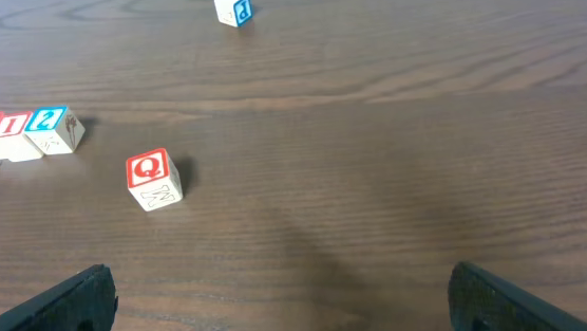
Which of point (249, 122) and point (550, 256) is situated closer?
point (550, 256)

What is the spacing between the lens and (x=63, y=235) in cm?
24.6

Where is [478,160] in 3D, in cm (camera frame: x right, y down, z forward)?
(13.8, -0.4, 26.1)

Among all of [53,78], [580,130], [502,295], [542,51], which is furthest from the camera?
[53,78]

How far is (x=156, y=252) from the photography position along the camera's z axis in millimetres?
233

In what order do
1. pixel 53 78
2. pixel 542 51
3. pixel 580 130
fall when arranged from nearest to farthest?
1. pixel 580 130
2. pixel 542 51
3. pixel 53 78

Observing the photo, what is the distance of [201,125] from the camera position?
0.307 meters

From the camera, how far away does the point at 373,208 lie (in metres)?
0.242

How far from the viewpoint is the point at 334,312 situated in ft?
0.661

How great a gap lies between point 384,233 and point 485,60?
21.4 centimetres

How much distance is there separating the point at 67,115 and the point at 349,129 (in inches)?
9.73

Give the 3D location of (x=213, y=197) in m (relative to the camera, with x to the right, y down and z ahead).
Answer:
(-0.061, 0.024, 0.258)

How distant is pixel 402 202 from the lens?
9.59 inches

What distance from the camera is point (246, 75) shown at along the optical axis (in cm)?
34.8

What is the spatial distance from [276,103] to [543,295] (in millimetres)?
237

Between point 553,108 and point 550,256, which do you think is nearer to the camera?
point 550,256

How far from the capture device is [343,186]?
255mm

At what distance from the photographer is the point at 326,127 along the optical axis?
29.3cm

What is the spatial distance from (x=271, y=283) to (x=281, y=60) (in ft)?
0.765

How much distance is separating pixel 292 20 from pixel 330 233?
0.279m

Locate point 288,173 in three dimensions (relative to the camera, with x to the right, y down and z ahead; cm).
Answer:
(-0.4, 0.7, 26.7)

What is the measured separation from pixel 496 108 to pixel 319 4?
243 millimetres

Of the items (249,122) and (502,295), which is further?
(249,122)
